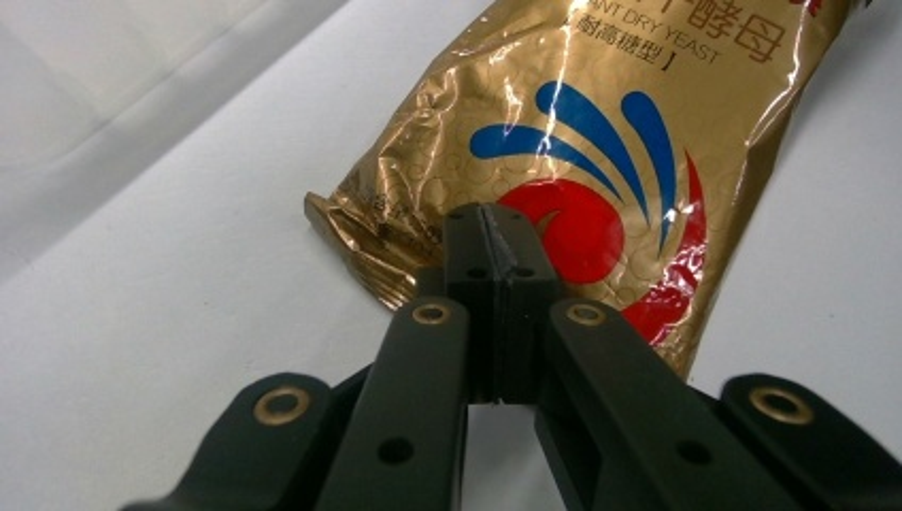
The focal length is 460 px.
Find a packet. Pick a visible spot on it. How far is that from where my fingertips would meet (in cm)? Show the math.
Where the fingertips would meet: at (492, 263), depth ≈ 11.2 cm
Packet: at (596, 111), depth ≈ 9.9 cm
Ahead = object depth − fingertip depth = 9.9 − 11.2 = -1.3 cm
Right of the fingertips ≈ 2.1 cm
Down from the fingertips ≈ -3.3 cm
Straight-line distance = √(ahead² + right² + down²) = √((-1.3)² + 2.1² + (-3.3)²) = 4.1 cm
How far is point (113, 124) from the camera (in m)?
0.14
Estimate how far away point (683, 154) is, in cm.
10.0
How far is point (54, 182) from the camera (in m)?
0.13
